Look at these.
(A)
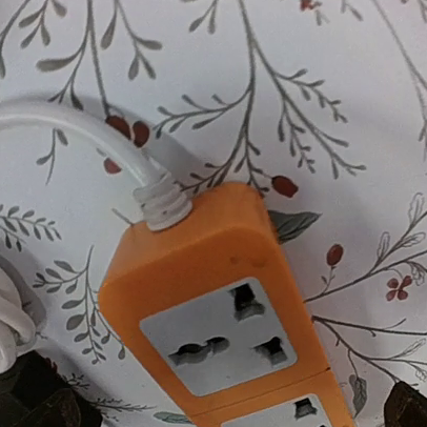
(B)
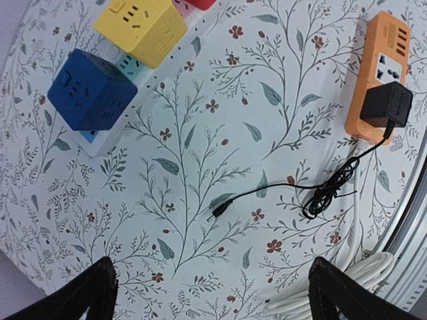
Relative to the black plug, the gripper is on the left.
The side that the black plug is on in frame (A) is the left.
